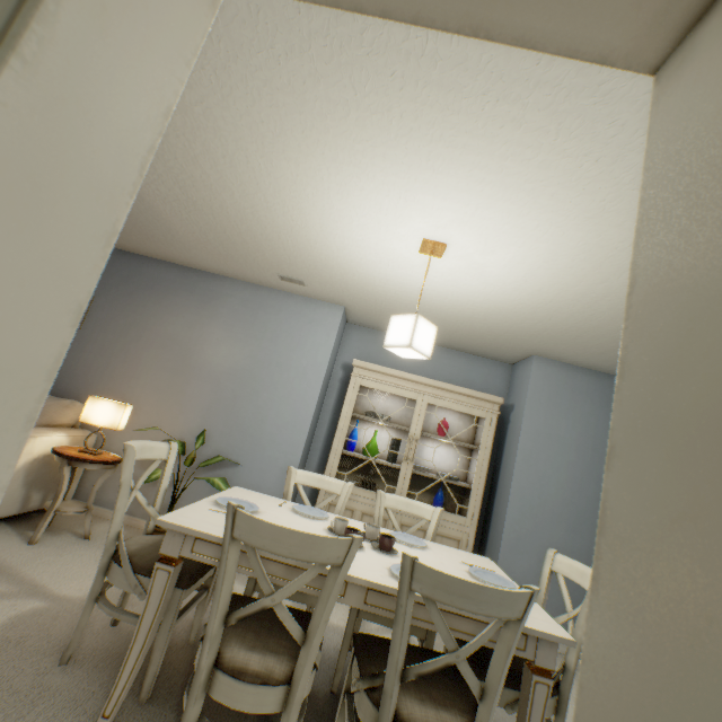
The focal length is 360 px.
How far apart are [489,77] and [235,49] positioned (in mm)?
901

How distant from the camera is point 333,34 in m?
1.16

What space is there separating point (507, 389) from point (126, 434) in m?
3.91

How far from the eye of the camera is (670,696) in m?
0.37

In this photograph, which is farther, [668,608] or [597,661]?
[597,661]

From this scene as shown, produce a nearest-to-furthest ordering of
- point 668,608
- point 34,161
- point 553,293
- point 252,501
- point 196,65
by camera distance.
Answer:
point 668,608, point 34,161, point 196,65, point 252,501, point 553,293

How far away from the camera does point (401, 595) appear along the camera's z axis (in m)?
1.19

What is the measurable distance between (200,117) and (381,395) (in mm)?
2858

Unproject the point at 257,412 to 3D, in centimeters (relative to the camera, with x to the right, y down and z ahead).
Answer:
(-99, 49, 346)

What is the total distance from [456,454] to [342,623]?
6.17ft

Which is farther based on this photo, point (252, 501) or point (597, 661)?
point (252, 501)

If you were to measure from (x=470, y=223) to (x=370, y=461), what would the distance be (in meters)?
2.62

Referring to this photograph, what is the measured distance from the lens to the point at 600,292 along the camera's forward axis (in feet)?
7.22

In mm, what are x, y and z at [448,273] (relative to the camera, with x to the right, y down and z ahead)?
(596, -596, 2463)

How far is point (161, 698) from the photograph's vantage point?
1.57 metres

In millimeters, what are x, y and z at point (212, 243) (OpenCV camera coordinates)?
(-1238, -984, 3012)

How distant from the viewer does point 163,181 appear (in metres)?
2.28

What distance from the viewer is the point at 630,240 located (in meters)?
1.71

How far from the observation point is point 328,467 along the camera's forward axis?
3.37m

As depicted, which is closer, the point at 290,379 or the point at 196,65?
the point at 196,65

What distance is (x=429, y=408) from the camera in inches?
153

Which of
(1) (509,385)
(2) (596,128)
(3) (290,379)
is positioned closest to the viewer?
(2) (596,128)

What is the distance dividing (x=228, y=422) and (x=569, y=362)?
3.35 m
